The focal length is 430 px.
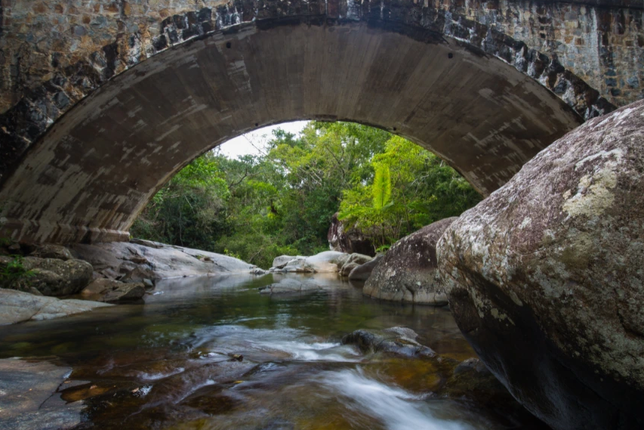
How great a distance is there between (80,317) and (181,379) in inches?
131

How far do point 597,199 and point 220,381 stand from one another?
2.64m

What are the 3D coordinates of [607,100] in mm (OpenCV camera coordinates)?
(5063, -2019, 7649)

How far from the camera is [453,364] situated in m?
3.33

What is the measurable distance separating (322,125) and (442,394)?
24.2 m

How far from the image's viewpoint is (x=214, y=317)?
6.14 metres

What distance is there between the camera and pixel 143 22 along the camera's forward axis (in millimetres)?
7092

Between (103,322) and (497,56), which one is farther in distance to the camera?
(497,56)

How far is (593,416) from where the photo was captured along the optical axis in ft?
5.86

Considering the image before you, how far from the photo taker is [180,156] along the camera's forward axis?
10633 millimetres

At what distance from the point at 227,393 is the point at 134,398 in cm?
56

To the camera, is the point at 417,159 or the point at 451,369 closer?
the point at 451,369

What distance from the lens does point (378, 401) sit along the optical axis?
279cm

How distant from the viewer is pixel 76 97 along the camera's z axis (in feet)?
22.3

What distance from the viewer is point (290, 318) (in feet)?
20.0

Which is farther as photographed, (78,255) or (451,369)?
(78,255)

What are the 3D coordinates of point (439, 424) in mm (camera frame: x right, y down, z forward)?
(686, 1219, 2486)

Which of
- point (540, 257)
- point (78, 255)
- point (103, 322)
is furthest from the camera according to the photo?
point (78, 255)

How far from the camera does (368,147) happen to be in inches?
982

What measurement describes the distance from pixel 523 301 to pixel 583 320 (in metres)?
0.24

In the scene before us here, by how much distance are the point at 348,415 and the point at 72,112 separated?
6.63 meters

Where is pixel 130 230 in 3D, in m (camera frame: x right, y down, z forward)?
(-8.68, 0.70, 19.81)

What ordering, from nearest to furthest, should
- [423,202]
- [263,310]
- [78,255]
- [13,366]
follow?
[13,366], [263,310], [78,255], [423,202]
